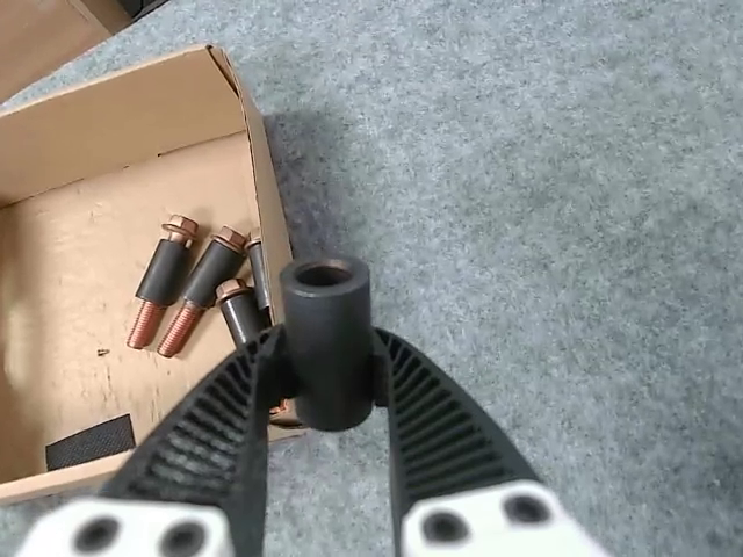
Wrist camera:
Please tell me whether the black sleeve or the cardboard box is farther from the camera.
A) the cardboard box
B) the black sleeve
A)
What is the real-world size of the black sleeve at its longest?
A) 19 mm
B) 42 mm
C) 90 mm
B)
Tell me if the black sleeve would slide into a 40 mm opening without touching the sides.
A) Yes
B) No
A)
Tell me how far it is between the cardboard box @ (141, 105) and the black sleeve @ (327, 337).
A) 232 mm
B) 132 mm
A)
